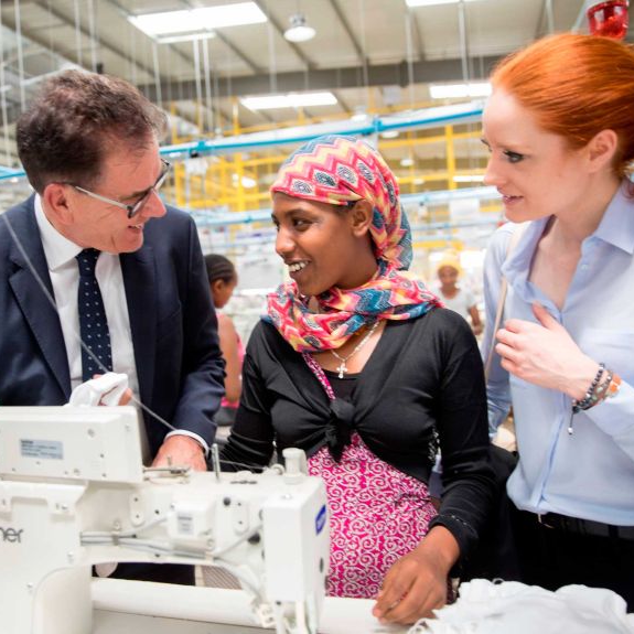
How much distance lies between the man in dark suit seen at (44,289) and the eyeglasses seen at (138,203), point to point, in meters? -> 0.191m
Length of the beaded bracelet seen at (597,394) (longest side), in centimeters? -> 9.7cm
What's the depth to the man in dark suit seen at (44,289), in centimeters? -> 144.9cm
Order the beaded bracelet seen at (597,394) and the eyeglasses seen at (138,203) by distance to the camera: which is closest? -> the beaded bracelet
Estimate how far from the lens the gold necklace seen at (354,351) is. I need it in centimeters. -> 144.9cm
